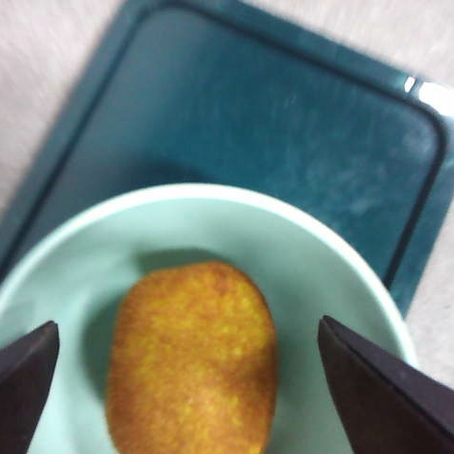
[request] How much lateral travel brings the tool tip in line with the bowl at pixel (73, 279)? Answer in a sentence.
[reply] The side offset from the fingertips to the bowl at pixel (73, 279) works out to 4.2 cm to the left.
[request] How far from the tips of my gripper is the black tray at pixel (214, 92)? Answer in a sentence.
[reply] The Euclidean distance from the gripper fingertips to the black tray at pixel (214, 92) is 11.2 cm.
[request] Along the gripper's forward direction, how far do the fingertips have left to the bowl at pixel (73, 279)? Answer in a sentence.
[reply] The axial distance from the jaws to the bowl at pixel (73, 279) is 3.0 cm.
